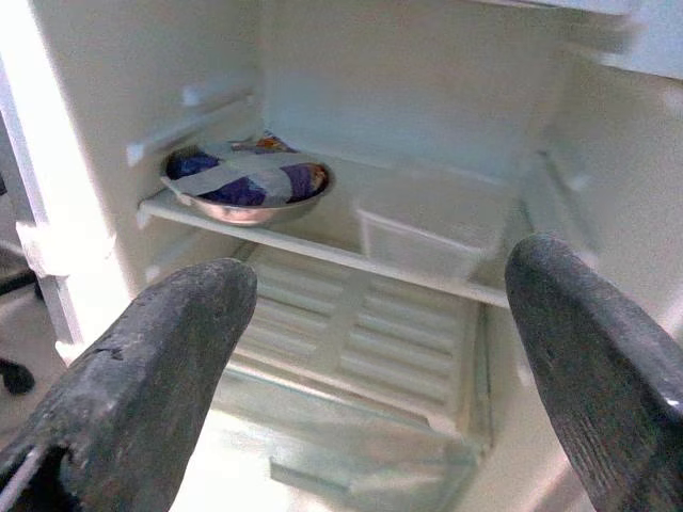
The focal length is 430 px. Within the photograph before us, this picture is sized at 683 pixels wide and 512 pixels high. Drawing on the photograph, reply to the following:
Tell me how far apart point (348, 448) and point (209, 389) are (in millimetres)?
464

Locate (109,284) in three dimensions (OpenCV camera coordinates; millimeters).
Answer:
(-206, 30, 383)

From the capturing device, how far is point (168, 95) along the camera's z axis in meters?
0.39

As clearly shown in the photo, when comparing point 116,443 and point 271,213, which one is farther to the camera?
point 271,213

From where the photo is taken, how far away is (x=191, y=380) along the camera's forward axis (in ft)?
0.24

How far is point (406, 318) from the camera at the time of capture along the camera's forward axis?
0.52 meters

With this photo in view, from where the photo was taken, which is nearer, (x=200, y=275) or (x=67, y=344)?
(x=200, y=275)

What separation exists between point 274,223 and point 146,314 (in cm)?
30.4

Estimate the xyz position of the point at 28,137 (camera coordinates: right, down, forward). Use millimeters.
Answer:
(-204, -75, 281)

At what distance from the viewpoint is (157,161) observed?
40.1 centimetres

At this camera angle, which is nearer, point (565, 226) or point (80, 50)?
point (80, 50)

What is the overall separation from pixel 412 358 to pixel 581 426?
16.19 inches

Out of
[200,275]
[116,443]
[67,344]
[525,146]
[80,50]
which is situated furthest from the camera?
[525,146]

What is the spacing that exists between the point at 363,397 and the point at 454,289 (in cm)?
17.0

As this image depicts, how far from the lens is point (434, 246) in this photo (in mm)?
325

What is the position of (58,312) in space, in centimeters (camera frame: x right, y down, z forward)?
(-23.3, 5.1, 35.5)

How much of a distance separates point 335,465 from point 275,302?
0.701 ft

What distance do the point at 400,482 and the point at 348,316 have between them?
210mm

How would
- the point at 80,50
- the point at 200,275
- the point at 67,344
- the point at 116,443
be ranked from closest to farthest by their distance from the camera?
the point at 116,443, the point at 200,275, the point at 80,50, the point at 67,344

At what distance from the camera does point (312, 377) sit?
1.451 feet

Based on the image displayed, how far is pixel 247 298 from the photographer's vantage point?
0.10m

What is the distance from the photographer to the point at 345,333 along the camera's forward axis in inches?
19.28

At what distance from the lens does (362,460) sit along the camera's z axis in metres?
0.51
